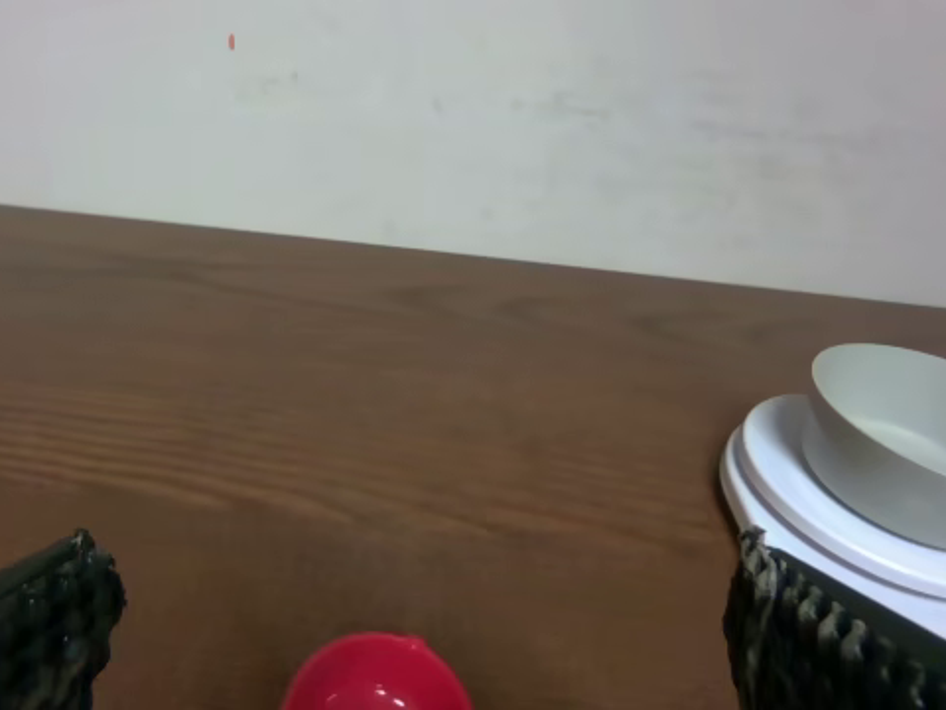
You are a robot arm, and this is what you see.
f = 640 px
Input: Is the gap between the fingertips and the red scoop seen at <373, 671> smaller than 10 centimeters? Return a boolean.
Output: False
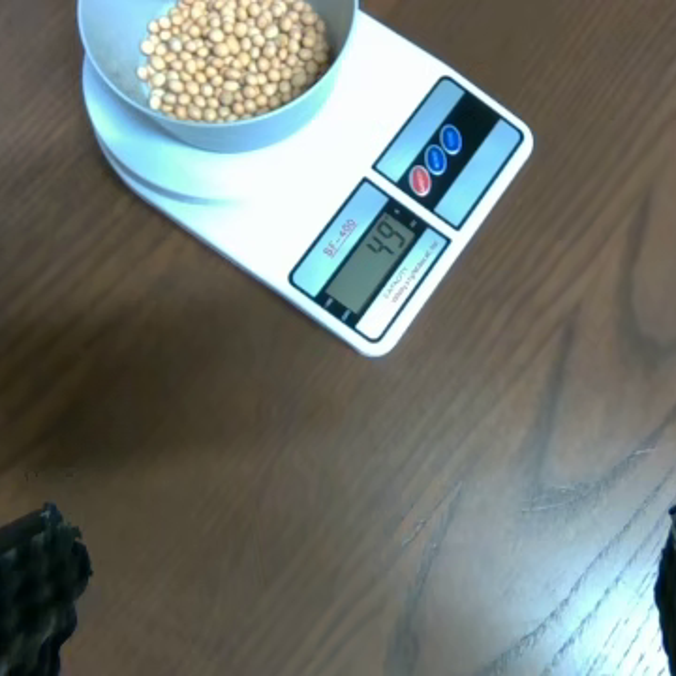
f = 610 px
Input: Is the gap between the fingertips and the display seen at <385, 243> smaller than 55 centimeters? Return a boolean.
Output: True
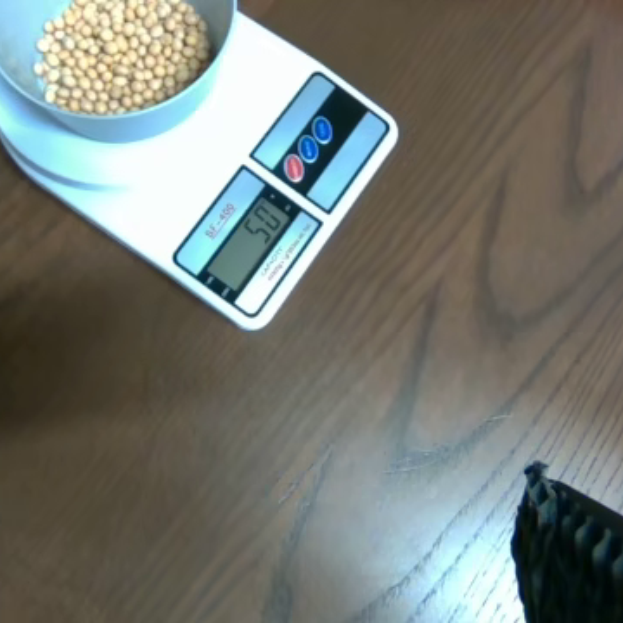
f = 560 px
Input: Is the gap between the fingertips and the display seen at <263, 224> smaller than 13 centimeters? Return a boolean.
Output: False
